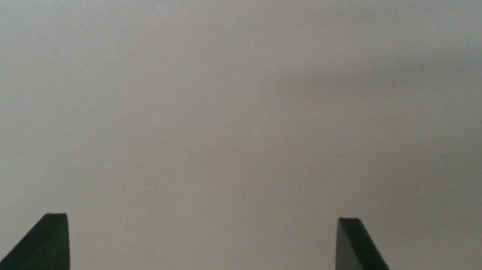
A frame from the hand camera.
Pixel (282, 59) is 0 inches above the table.
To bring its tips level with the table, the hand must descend 18 inches.
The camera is 24 inches above the table.
